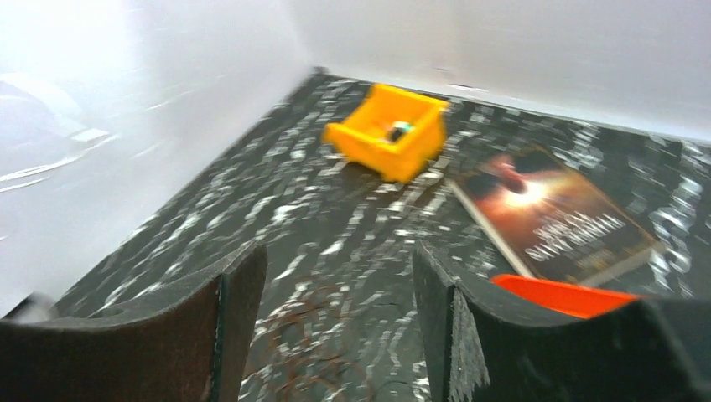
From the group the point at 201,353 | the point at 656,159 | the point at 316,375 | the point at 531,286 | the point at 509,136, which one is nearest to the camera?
the point at 201,353

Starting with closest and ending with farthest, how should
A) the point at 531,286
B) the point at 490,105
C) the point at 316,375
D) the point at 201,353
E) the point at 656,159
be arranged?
the point at 201,353 < the point at 531,286 < the point at 316,375 < the point at 656,159 < the point at 490,105

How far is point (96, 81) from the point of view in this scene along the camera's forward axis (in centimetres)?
59.2

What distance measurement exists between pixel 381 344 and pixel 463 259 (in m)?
0.142

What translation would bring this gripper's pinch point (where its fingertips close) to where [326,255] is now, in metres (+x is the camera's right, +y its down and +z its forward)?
(-0.033, 0.053, 0.360)

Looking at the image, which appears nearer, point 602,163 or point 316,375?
point 316,375

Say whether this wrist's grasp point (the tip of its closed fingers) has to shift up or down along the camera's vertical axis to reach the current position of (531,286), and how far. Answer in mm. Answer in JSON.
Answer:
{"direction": "down", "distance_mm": 62}

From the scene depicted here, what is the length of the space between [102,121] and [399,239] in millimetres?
544

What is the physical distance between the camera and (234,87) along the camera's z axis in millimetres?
770

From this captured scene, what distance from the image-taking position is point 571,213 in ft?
1.410

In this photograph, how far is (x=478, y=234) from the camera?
0.460 meters

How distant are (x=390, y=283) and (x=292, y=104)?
1.671 ft

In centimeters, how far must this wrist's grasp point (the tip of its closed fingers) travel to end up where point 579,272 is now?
34.2

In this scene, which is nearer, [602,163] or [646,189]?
[646,189]

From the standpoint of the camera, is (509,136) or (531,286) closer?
(531,286)

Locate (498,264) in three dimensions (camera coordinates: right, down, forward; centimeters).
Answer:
(16.7, 7.0, 42.7)

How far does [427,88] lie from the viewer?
0.697 m

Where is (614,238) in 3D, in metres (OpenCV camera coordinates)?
(0.285, 0.037, 0.398)

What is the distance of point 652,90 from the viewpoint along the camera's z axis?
1.537 feet

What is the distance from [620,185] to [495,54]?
0.272 meters

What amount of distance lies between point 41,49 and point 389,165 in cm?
54.1

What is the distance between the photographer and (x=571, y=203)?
1.444 ft

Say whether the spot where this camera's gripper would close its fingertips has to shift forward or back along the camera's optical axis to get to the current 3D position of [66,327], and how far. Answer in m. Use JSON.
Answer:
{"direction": "back", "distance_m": 0.102}

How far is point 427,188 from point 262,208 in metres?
0.276

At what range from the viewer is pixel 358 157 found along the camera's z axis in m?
0.591

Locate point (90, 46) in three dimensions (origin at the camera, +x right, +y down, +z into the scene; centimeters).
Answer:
(-42.2, -25.2, 57.1)

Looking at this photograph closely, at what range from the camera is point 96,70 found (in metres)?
0.587
